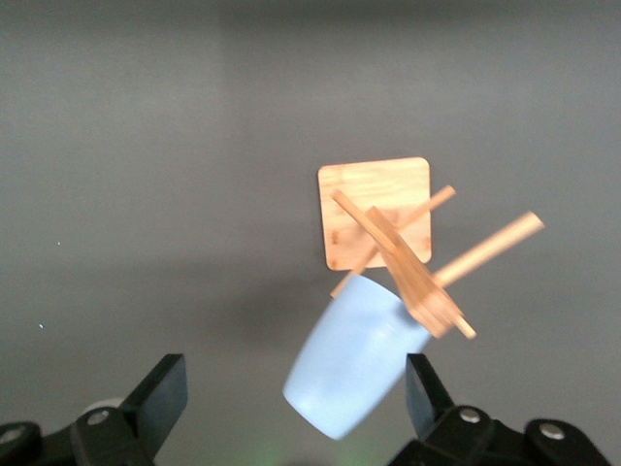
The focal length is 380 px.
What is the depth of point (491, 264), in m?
0.585
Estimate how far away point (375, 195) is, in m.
0.556
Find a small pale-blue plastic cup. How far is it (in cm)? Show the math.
Location: (350, 361)
Endpoints: (303, 417), (399, 298)
Apparent size = sqrt((399 - 303)^2 + (417 - 298)^2) = 153 px
Actual size ≈ 11.0 cm
Distance from the camera = focal length * actual size / apparent size = 380 * 11.0 / 153 = 27.3 cm
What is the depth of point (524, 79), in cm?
52.3
